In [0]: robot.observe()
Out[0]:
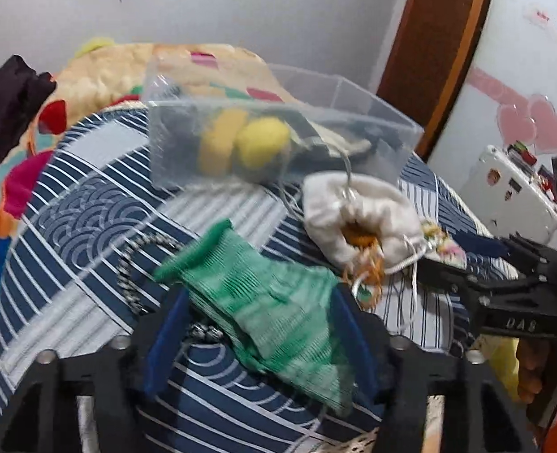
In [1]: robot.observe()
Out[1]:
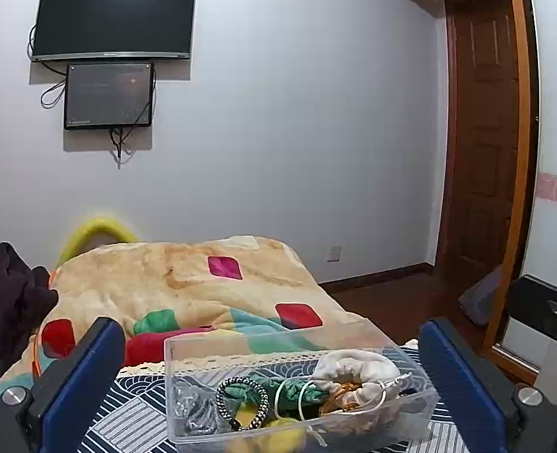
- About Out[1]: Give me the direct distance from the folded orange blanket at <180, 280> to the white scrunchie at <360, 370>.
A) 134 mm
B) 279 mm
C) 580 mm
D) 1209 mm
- C) 580 mm
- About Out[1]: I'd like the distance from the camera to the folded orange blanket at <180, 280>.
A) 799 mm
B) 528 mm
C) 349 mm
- A) 799 mm
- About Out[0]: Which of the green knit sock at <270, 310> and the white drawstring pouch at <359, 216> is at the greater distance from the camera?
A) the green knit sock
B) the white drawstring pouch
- B) the white drawstring pouch
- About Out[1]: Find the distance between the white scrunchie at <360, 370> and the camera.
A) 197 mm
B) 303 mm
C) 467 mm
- B) 303 mm
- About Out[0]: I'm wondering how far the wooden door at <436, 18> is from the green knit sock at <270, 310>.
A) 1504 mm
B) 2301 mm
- B) 2301 mm
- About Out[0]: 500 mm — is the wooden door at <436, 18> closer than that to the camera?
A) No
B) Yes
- A) No
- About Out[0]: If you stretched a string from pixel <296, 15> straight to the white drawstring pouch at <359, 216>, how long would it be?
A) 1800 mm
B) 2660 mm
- A) 1800 mm
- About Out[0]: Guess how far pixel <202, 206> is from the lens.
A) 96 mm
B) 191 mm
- B) 191 mm
